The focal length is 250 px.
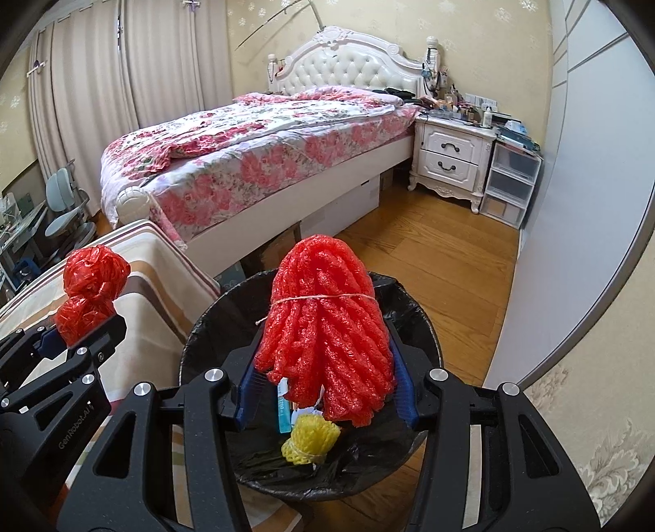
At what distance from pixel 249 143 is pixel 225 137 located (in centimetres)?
8.9

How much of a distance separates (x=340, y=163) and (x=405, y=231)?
1.754ft

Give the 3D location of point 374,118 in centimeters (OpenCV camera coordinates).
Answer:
(22.9, -72.7, 109.6)

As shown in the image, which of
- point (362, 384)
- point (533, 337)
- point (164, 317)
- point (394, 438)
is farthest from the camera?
point (533, 337)

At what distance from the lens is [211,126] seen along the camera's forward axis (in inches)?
38.32

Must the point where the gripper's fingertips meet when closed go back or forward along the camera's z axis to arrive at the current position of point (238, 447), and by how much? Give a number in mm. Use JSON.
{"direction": "forward", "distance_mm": 62}

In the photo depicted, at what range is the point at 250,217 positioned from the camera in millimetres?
803

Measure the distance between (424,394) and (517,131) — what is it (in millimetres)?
1689

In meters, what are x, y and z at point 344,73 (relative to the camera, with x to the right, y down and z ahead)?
(0.140, -1.671, 1.754)

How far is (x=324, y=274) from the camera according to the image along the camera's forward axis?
0.093 metres

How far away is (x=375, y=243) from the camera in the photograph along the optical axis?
1264mm

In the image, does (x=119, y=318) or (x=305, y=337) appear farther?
(x=119, y=318)

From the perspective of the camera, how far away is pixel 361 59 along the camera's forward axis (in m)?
1.588

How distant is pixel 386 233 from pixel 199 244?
3.125 ft

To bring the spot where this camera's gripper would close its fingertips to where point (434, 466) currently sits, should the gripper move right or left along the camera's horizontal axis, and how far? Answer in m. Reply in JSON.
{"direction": "right", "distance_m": 0.023}

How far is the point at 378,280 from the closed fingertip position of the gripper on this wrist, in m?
0.172

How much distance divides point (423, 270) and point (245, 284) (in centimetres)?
95.5

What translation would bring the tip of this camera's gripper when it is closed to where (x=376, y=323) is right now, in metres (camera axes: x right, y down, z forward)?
(0.017, -0.014, -0.037)

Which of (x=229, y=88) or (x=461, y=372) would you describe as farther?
(x=229, y=88)

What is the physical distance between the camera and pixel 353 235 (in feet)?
4.349

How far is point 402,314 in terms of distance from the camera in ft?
0.887

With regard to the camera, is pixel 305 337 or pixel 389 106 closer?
pixel 305 337

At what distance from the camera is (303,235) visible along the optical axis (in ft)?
3.721

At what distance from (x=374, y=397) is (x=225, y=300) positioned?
0.258m

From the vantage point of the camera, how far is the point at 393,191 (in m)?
1.689

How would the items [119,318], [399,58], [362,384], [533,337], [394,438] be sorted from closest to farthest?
[362,384], [119,318], [394,438], [533,337], [399,58]

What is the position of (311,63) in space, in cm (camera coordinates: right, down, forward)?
(-16.2, -193.9, 186.4)
